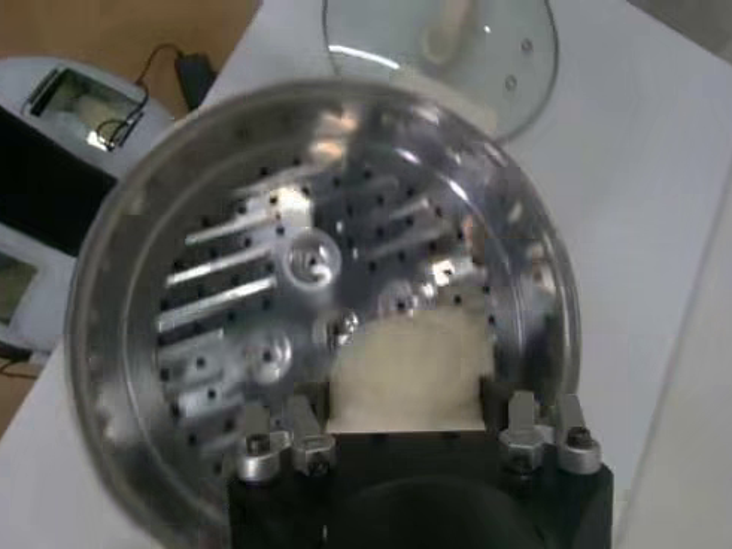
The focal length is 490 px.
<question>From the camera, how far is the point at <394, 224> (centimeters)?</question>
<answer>The point at <394, 224> sits about 37.7 centimeters away.</answer>
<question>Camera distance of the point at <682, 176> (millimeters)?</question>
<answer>Somewhere near 579 millimeters.</answer>
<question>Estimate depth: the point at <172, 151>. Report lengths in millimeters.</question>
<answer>299 millimeters, roughly.</answer>
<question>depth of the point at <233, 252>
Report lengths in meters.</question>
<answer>Somewhere near 0.356 meters.</answer>
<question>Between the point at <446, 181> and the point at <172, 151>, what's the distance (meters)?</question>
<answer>About 0.191 meters apart.</answer>
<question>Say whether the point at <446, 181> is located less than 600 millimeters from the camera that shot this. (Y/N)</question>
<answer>Y</answer>
